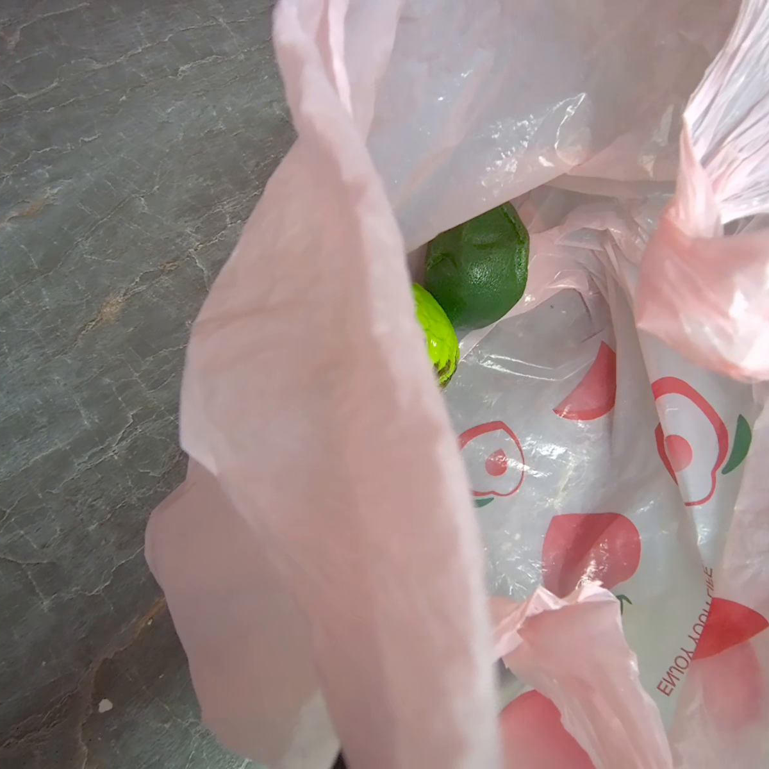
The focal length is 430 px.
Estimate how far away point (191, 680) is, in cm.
22.4
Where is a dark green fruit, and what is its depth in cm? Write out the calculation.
Location: (479, 273)
Opposite edges: (458, 226), (503, 315)
Apparent size = sqrt((503 - 458)^2 + (315 - 226)^2) = 100 px
Actual size: about 5.7 cm
Depth = focal length * actual size / apparent size = 430 * 5.7 / 100 = 24.5 cm
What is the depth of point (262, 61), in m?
0.371
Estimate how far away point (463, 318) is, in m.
0.268
